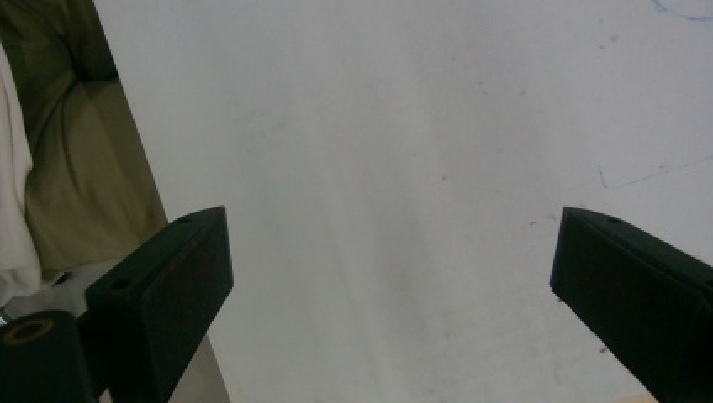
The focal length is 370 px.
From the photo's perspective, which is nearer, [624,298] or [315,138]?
[624,298]

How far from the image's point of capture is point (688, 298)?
0.06 metres

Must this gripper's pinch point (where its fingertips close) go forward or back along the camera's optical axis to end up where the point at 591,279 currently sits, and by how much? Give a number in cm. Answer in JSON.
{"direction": "back", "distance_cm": 2.8}

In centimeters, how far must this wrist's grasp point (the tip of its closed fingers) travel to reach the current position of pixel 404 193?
10.4

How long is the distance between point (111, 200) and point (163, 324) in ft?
1.04

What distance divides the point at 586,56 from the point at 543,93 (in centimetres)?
3.1

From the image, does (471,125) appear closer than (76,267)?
Yes

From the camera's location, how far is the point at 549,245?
211 mm

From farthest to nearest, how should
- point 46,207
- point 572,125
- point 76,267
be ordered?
point 76,267, point 46,207, point 572,125

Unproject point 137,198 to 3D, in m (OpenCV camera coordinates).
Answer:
(-0.198, -0.002, 0.328)

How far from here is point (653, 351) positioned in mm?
69

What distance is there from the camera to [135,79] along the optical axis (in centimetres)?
21.8

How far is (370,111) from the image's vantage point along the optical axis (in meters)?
0.21

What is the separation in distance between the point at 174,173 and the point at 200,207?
26 mm

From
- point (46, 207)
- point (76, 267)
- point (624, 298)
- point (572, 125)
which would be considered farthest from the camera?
point (76, 267)

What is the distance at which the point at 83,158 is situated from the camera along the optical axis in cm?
31.6

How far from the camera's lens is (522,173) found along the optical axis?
0.21 m

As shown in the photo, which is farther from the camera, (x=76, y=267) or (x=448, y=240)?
(x=76, y=267)

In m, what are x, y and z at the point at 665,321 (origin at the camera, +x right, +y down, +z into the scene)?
(0.056, 0.022, 0.065)

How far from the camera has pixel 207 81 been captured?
8.51 inches

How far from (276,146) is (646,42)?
218 millimetres

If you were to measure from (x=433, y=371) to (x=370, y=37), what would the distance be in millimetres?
200

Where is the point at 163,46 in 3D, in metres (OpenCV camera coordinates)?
(-0.115, -0.092, 0.216)

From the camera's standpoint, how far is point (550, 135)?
0.684 ft

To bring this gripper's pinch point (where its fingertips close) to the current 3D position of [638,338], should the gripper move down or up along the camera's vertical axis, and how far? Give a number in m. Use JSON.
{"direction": "down", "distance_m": 0.021}

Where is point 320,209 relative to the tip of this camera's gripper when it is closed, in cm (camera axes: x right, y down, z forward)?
(-3.0, -0.2, 10.4)

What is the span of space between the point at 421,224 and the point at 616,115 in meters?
0.13
